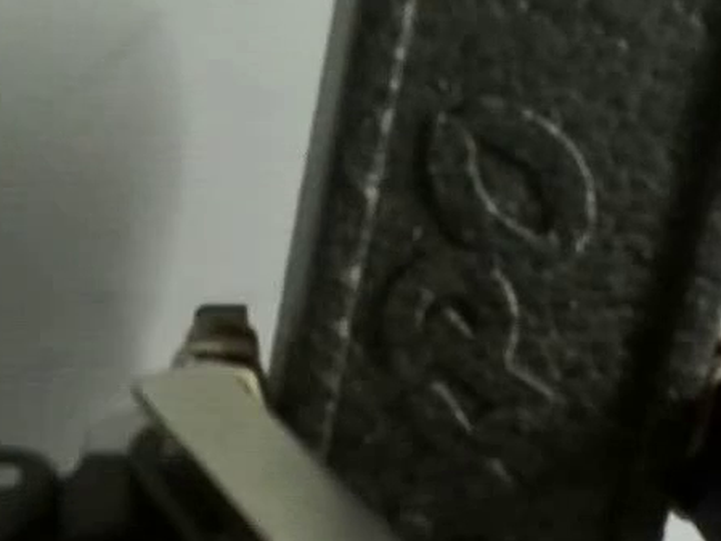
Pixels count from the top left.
the dark block at (538,223) depth = 0.13 m
viewer distance to point (116,15) = 0.19 m
distance from camera to point (394,89) = 0.13 m
point (541,500) depth = 0.14 m
